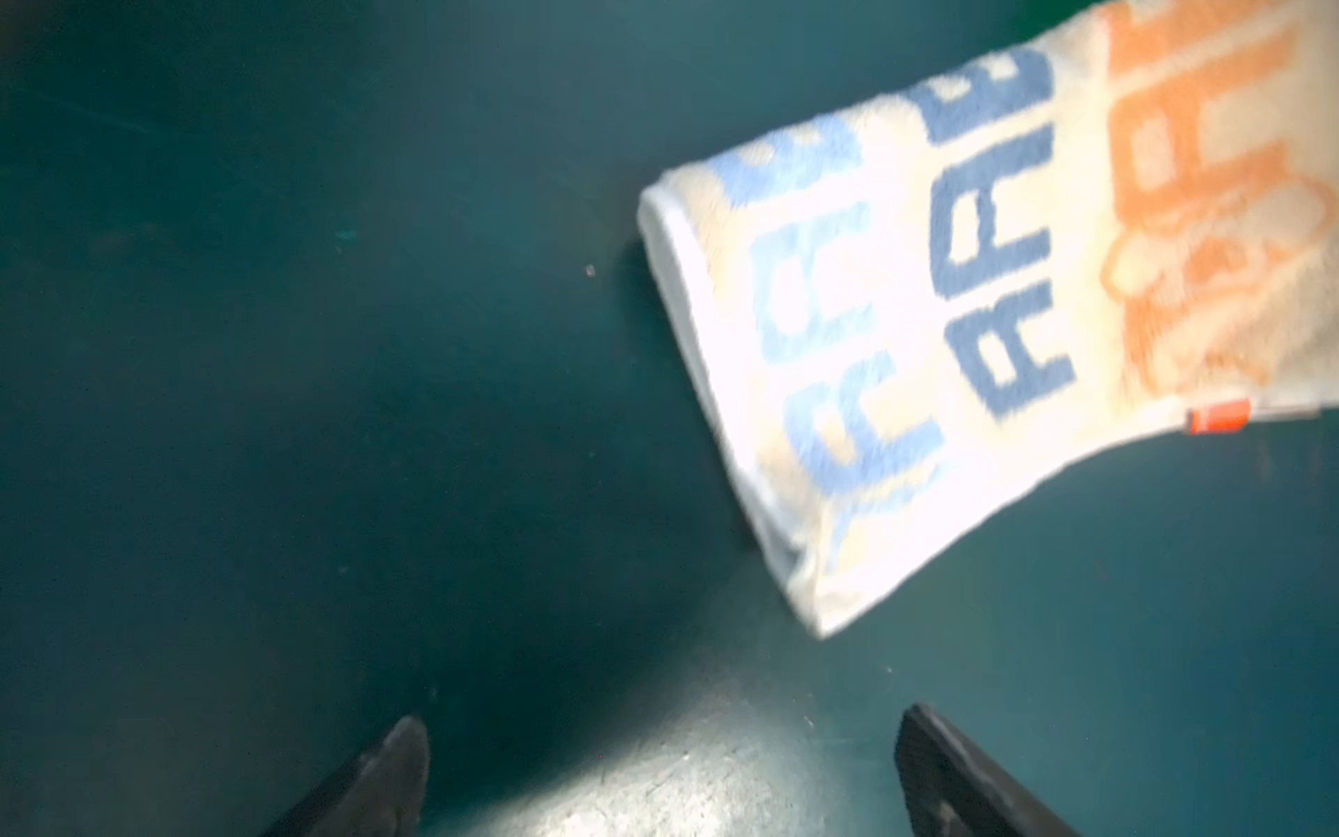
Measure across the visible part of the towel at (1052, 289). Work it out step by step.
Real size ~ 13.0 cm
Endpoints: (966, 66), (1113, 445)
Apparent size = sqrt((1113 - 966)**2 + (445 - 66)**2) = 407 px
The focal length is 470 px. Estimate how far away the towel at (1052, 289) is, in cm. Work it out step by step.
Depth = focal length * real size / apparent size = 470 * 13.0 / 407 = 15.0 cm
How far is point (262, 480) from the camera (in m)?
0.105
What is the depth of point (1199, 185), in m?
0.161
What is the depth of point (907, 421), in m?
0.139
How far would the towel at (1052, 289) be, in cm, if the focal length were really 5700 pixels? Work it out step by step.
Depth = focal length * real size / apparent size = 5700 * 13.0 / 407 = 182.1 cm
